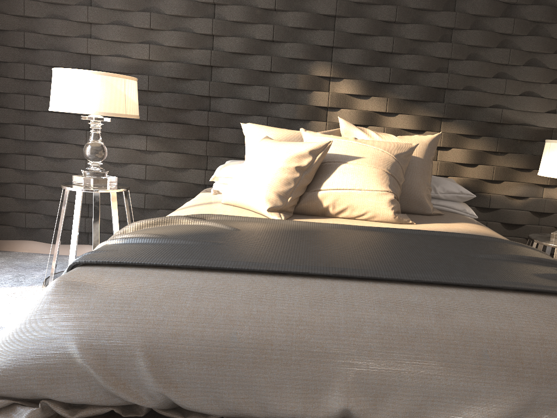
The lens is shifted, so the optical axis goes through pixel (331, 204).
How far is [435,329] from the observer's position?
1.28 m

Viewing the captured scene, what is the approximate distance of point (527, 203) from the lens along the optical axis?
343cm

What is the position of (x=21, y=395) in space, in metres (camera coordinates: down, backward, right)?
(0.46, -1.16, -0.75)

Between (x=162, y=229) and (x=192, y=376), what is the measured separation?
750 mm

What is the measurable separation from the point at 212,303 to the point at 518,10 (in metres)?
2.97

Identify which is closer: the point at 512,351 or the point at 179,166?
the point at 512,351

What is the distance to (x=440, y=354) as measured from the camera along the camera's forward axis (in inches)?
48.8

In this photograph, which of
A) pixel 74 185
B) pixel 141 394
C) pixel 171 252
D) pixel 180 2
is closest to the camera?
pixel 141 394

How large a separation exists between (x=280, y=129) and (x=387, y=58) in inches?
39.6

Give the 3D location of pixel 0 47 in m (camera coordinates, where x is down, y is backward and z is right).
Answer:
(-1.01, -3.10, -2.14)

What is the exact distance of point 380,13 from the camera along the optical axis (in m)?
3.19

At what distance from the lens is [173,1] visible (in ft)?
10.2

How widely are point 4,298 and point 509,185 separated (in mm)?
3188

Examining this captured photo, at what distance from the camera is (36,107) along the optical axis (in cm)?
318

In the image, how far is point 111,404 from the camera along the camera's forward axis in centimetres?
120

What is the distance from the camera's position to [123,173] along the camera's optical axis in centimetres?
329

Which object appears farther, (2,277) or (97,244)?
(2,277)

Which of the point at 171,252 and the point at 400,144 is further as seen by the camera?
the point at 400,144

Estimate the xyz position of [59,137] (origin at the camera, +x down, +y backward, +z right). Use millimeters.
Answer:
(-448, -3236, -1836)

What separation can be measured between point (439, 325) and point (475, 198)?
2.26m

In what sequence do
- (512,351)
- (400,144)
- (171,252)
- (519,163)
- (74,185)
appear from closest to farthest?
1. (512,351)
2. (171,252)
3. (400,144)
4. (74,185)
5. (519,163)

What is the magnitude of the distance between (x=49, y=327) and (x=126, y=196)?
66.6 inches

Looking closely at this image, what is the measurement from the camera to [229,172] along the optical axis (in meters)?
2.84
